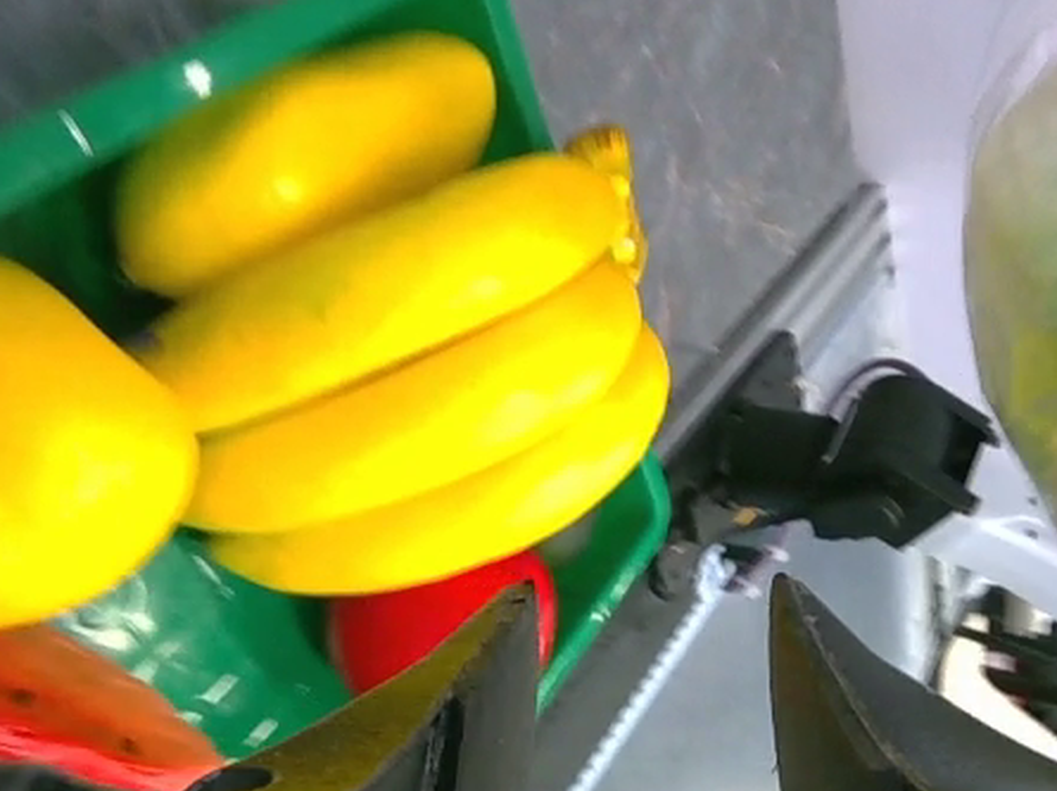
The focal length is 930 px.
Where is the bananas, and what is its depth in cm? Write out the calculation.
Location: (412, 385)
Opposite edges: (196, 519), (641, 322)
Span in pixels = √((641 − 196)² + (519 − 322)²) = 487 px
Real span ≈ 14.0 cm
Depth = focal length × real span ÷ span in pixels = 930 × 14.0 ÷ 487 = 26.7 cm
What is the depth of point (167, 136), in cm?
22.6
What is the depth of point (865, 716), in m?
0.09
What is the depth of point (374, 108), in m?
0.25
